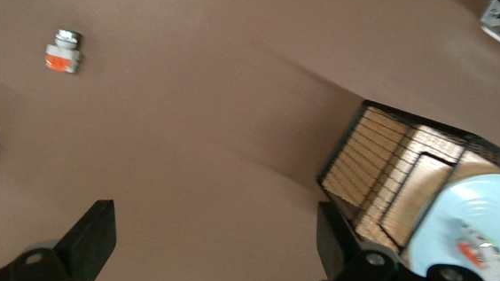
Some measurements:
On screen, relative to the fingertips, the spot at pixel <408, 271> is lower.
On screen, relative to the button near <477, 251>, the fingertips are higher.
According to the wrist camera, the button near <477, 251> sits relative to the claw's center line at 14 centimeters down.
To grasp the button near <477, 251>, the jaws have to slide right.
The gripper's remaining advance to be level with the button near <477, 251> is 21 centimeters.
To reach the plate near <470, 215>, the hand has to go right.
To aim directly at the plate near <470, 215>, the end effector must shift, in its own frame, down.
